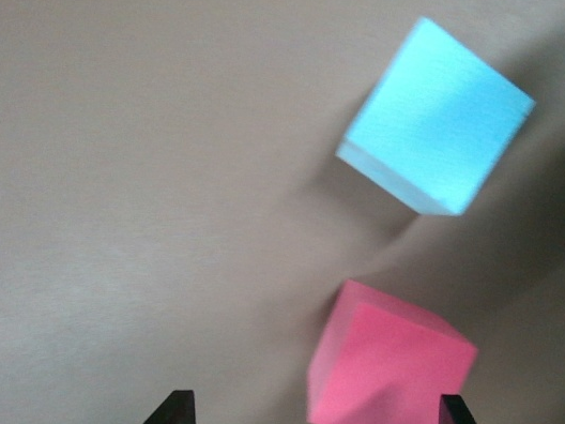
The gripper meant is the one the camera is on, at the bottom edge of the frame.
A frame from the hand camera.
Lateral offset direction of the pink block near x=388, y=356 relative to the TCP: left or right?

Pretty sure it's right.

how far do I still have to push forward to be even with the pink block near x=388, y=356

Still 0.8 inches.

